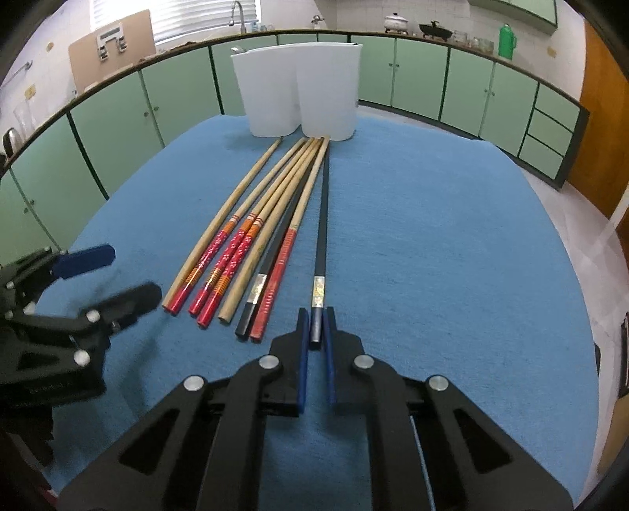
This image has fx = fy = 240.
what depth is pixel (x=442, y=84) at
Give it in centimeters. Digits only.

135.3

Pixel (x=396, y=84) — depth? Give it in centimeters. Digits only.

162.5

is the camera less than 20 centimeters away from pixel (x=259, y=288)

yes

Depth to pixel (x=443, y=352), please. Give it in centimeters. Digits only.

11.2

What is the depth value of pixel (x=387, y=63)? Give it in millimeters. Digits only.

1518

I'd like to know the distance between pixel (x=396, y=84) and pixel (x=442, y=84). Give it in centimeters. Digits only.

42.8

